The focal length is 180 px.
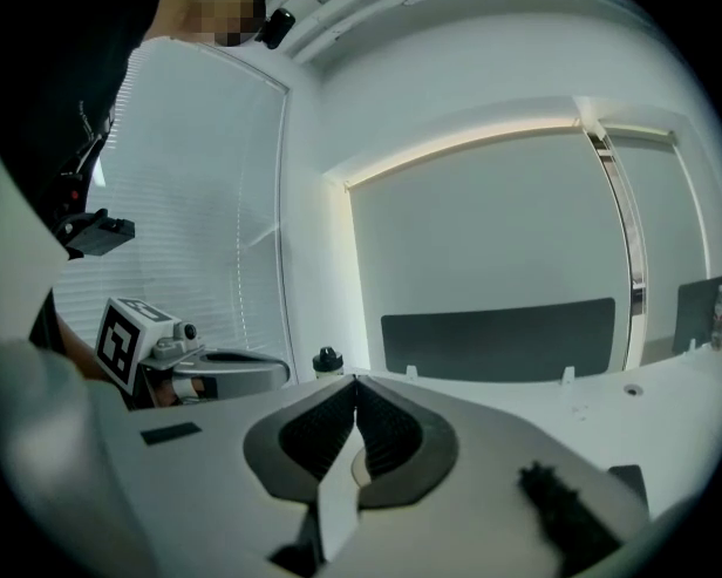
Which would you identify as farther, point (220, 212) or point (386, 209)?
point (386, 209)

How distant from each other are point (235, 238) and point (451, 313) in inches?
30.01

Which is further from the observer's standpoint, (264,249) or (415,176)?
(415,176)

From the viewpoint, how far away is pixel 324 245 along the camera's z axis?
2.663ft

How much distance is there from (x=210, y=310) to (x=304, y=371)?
41.5cm

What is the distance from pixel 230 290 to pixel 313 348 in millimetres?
395

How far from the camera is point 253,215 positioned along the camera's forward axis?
1.858 feet

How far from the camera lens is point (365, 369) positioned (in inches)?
30.35

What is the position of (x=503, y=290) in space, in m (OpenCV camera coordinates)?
(0.562, 0.006, 0.591)

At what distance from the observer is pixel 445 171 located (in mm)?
668

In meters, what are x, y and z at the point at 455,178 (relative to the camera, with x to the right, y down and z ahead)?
(0.417, -0.484, 0.651)

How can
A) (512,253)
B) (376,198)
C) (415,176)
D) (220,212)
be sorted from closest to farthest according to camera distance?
1. (220,212)
2. (512,253)
3. (415,176)
4. (376,198)

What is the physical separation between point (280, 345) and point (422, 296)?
623mm

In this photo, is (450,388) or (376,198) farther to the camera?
(376,198)

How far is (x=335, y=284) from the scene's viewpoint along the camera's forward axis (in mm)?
843

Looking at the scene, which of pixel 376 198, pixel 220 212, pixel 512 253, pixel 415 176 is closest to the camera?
pixel 220 212

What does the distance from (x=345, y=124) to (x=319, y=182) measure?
1.235 feet

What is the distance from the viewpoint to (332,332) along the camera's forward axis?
794mm

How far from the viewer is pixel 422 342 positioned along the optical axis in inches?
23.30

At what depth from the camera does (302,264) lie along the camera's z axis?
71.3cm

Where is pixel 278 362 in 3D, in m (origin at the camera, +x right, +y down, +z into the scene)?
(-0.080, 0.072, 0.155)

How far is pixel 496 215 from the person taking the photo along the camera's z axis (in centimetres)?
58.2

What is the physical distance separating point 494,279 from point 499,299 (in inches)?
3.26
